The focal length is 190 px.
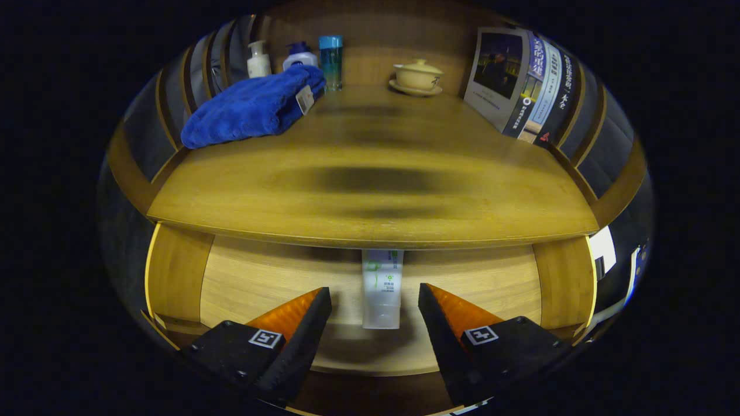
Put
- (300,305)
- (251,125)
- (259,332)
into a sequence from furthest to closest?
(251,125) → (300,305) → (259,332)

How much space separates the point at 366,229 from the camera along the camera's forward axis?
10.5 centimetres

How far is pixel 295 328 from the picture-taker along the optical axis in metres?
0.079

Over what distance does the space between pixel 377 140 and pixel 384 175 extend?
55 mm

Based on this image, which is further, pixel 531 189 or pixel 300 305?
pixel 531 189

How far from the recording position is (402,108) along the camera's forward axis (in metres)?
0.229

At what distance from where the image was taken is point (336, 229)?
104 millimetres

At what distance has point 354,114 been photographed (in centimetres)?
20.7

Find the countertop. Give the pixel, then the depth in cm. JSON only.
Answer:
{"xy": [370, 190], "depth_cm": 12.2}

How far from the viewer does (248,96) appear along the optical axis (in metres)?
0.145

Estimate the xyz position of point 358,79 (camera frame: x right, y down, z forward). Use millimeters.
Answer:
(-26, -316, 318)

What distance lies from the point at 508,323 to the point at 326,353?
0.189m

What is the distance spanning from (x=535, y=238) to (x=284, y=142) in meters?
0.236

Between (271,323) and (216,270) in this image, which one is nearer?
(271,323)

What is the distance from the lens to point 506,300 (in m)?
0.176

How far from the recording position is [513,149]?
17.8 cm

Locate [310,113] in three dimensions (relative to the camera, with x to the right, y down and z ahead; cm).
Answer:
(-8.0, -14.6, 21.7)

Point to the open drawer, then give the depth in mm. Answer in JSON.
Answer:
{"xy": [258, 278], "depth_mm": 195}

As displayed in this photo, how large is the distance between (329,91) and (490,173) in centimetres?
32.4

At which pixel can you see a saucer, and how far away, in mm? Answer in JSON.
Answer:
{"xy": [415, 92], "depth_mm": 261}

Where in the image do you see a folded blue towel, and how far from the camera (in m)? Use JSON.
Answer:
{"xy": [253, 107], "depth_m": 0.138}
